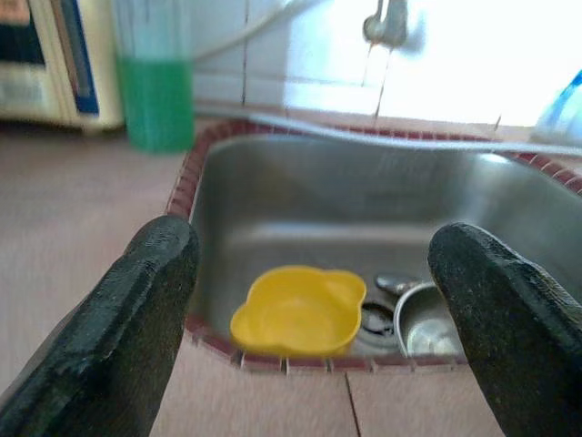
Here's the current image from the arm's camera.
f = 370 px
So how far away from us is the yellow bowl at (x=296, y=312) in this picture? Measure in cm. 37 centimeters
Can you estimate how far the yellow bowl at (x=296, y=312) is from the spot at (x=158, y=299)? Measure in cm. 31 centimeters
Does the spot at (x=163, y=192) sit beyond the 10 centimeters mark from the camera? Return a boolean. true
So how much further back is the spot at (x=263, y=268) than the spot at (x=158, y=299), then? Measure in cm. 38 centimeters
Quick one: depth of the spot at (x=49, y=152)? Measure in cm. 31 centimeters
